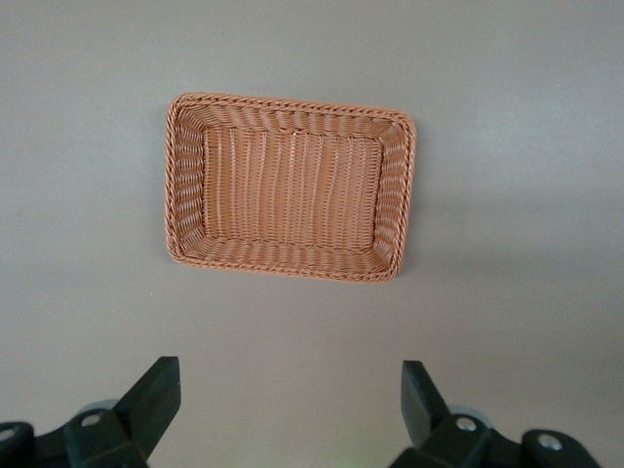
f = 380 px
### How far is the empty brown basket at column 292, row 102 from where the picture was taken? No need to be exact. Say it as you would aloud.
twenty inches

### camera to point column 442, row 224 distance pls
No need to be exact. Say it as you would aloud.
twenty-four inches

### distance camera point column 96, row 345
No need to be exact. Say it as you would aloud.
twenty-five inches

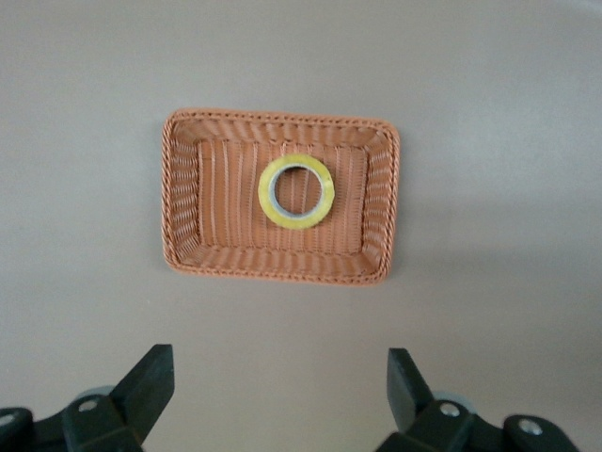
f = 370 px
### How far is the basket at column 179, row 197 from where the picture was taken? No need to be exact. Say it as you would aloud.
twenty-two inches

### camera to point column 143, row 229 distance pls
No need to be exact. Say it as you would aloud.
twenty-four inches

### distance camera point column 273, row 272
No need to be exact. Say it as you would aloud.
twenty-two inches

